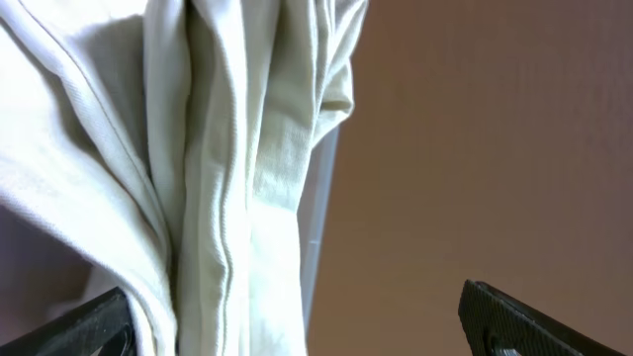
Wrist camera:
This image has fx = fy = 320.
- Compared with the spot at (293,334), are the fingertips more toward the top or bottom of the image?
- Top.
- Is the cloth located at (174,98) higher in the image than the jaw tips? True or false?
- True.
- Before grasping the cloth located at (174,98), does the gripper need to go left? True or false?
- True.
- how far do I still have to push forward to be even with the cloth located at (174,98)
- 37 millimetres.
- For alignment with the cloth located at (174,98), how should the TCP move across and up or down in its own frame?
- Left by 47 millimetres; up by 50 millimetres.
